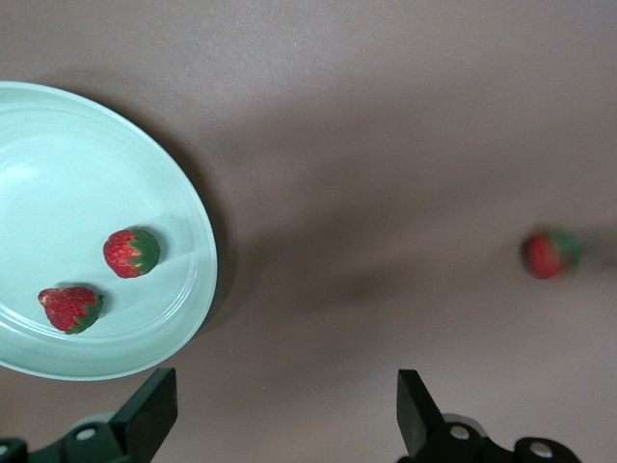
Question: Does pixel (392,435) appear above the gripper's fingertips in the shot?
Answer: no

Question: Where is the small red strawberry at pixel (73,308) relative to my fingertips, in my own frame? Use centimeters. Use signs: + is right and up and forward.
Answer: [-14.4, 0.8, 7.7]

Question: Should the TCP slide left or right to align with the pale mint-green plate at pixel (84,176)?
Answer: left

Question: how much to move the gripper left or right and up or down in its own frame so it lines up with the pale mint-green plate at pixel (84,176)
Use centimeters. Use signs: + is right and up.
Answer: [-13.2, 9.3]

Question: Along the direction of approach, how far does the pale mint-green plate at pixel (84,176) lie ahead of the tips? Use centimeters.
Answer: 7.6

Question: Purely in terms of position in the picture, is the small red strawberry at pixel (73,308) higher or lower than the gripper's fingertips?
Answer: higher

